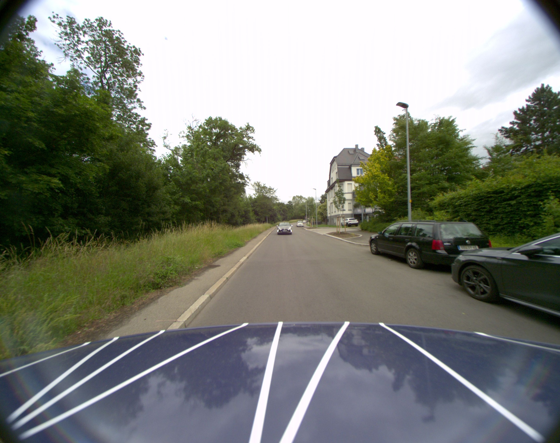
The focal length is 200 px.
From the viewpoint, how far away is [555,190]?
19.7 feet

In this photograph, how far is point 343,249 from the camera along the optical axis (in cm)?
1064

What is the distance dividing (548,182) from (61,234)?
17988 millimetres

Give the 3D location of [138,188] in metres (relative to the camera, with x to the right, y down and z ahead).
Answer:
(-8.95, -2.20, 12.33)

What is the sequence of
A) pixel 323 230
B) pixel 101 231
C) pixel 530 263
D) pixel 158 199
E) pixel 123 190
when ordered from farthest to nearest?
pixel 323 230 > pixel 158 199 > pixel 123 190 > pixel 101 231 > pixel 530 263

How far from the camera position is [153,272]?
4.75 metres

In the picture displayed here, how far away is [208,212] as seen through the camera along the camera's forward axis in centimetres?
2456

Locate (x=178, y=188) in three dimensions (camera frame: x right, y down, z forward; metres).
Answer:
(-9.84, -3.40, 18.81)

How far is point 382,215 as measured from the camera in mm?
22877

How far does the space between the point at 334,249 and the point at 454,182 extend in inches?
512

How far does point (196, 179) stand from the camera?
18911 mm

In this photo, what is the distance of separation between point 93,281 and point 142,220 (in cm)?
1178

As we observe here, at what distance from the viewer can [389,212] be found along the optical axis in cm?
1897

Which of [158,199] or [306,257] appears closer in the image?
[306,257]

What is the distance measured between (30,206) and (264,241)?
12001 mm

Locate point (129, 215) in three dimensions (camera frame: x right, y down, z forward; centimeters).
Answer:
(-1031, -57, 1335)

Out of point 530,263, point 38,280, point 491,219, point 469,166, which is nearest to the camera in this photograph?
point 530,263

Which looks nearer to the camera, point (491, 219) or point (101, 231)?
point (491, 219)

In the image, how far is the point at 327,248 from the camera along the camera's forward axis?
444 inches

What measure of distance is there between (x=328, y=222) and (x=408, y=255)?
4677 centimetres

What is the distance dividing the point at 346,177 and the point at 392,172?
17.5 metres

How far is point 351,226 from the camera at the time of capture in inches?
1294

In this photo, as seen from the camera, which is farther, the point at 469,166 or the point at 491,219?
the point at 469,166
